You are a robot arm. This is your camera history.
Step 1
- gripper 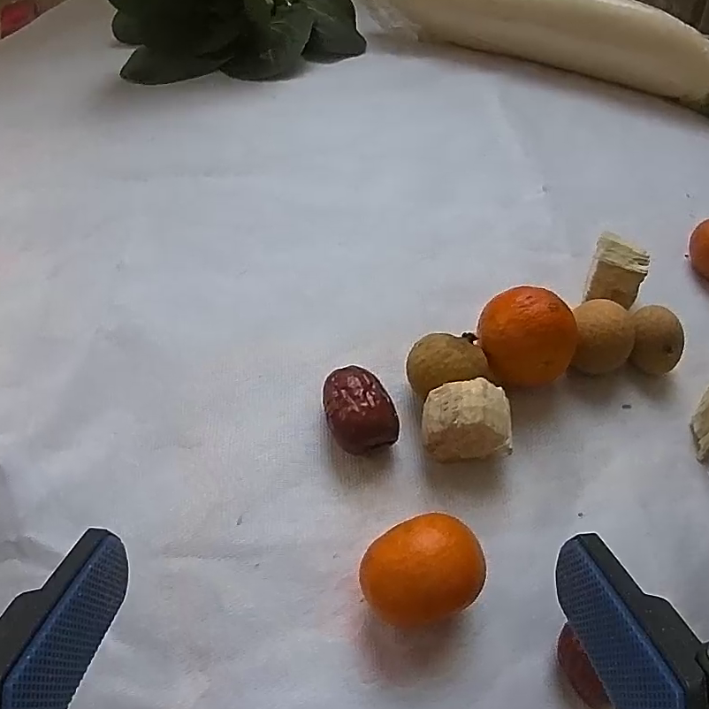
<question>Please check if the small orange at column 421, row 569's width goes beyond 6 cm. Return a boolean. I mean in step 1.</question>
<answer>false</answer>
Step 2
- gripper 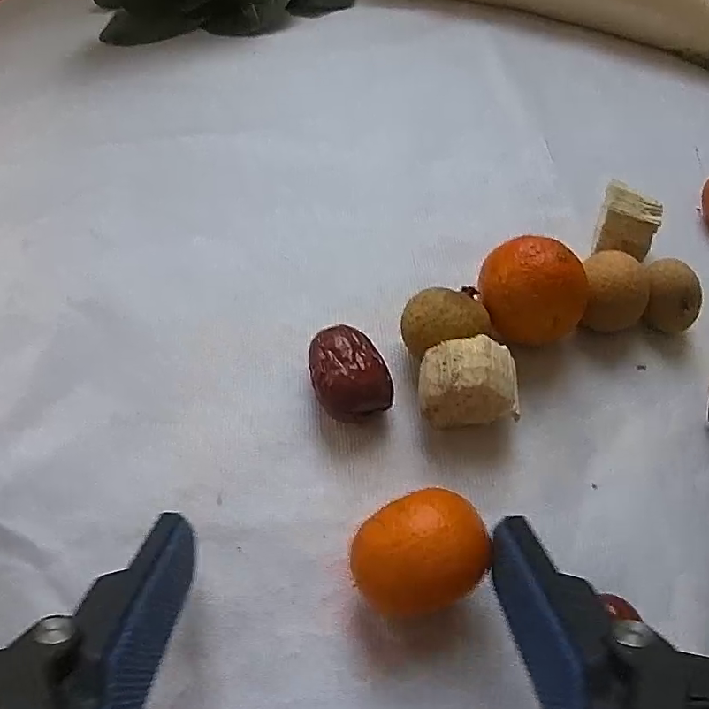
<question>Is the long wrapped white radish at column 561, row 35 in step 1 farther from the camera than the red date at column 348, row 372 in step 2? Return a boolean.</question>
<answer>true</answer>
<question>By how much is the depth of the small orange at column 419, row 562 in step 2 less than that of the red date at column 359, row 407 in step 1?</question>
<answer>4.9 cm</answer>
